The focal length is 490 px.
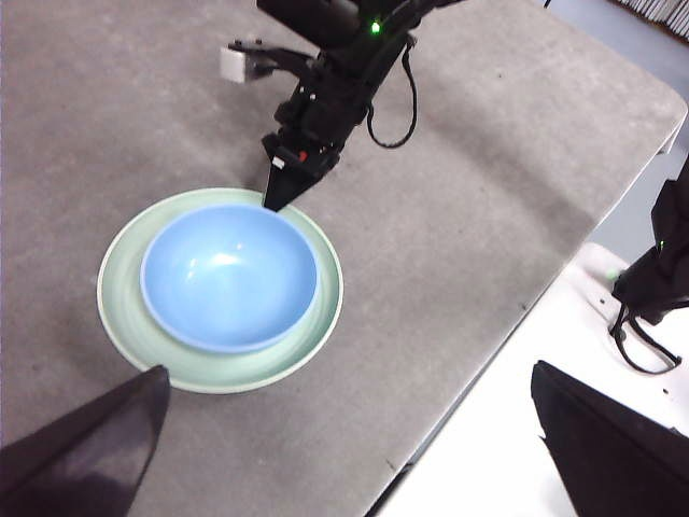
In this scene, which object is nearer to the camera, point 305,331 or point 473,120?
point 305,331

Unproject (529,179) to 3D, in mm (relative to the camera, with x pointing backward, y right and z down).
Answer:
(-619, 223, -101)

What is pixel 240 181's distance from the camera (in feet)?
1.675

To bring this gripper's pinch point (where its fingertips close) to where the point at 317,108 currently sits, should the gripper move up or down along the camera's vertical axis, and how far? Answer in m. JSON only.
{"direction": "up", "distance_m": 0.156}

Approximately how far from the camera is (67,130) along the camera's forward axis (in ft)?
1.634

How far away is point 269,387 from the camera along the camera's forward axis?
0.396 metres

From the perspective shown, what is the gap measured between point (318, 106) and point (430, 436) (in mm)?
291

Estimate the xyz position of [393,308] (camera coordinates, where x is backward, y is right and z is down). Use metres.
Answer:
(-0.465, 0.039, 0.047)

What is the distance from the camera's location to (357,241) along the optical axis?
0.500 metres

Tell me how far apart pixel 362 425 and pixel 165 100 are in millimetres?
414

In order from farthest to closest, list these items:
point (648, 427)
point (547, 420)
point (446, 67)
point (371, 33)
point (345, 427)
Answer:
point (446, 67) → point (345, 427) → point (371, 33) → point (547, 420) → point (648, 427)

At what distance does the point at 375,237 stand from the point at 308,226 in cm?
8.4

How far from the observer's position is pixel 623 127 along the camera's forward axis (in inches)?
29.01

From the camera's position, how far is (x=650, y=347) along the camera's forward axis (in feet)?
1.649

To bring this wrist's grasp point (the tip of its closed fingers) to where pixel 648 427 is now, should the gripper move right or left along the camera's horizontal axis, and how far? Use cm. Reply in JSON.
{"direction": "right", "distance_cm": 5.2}

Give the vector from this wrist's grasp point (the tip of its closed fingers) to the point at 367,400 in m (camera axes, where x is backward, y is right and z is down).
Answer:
(-0.286, 0.012, 0.088)

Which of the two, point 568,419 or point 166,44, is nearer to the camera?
point 568,419

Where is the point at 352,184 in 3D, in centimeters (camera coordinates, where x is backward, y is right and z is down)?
(-54.4, 0.0, -8.3)

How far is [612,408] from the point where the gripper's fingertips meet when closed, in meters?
0.057

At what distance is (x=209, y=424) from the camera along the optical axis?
37.1 centimetres

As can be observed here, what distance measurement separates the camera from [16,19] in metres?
0.575

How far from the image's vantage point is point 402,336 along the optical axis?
17.71 inches

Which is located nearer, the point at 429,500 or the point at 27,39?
the point at 429,500

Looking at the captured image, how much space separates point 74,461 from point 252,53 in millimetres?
386

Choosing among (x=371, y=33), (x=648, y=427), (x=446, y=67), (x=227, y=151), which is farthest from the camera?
(x=446, y=67)

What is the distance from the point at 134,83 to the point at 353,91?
30.0 centimetres

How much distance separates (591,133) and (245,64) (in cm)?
52.7
